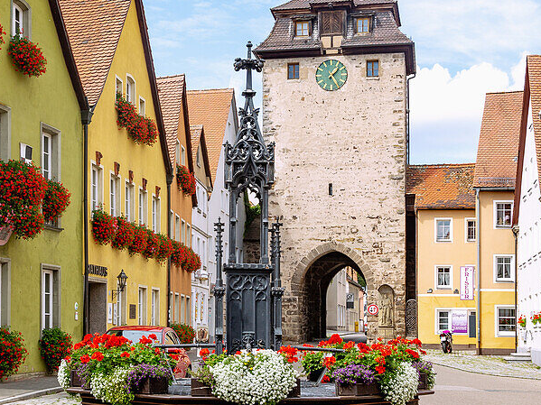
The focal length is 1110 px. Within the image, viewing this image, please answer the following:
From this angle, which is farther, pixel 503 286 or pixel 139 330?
pixel 503 286

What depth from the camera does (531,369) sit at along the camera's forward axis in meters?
35.7

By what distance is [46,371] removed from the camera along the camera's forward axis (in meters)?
24.3

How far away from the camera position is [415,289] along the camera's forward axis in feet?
190

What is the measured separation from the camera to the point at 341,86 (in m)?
59.6

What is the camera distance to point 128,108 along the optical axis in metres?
31.6

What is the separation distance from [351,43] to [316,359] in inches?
1992

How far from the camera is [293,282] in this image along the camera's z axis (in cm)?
5914

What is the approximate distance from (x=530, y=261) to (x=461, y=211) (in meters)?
13.0

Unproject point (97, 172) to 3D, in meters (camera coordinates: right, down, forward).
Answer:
(-4.53, -0.78, 29.08)

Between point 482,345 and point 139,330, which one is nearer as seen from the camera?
point 139,330

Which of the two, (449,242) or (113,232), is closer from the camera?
(113,232)

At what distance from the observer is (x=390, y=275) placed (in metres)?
57.9

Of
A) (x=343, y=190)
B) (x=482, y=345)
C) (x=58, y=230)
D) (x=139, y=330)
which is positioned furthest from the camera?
(x=343, y=190)

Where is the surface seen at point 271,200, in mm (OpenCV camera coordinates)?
(41, -100, 59629)

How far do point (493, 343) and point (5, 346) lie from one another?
32592mm

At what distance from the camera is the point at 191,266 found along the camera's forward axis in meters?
41.9

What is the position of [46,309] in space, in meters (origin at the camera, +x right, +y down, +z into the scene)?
(-5.04, 2.42, 24.90)

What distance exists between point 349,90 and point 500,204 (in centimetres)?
1216

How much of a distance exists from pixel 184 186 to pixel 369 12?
22.2 m

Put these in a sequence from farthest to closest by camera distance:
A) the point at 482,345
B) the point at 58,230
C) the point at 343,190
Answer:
the point at 343,190
the point at 482,345
the point at 58,230

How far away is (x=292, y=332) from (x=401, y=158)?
10942mm

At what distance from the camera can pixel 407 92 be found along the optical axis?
6038cm
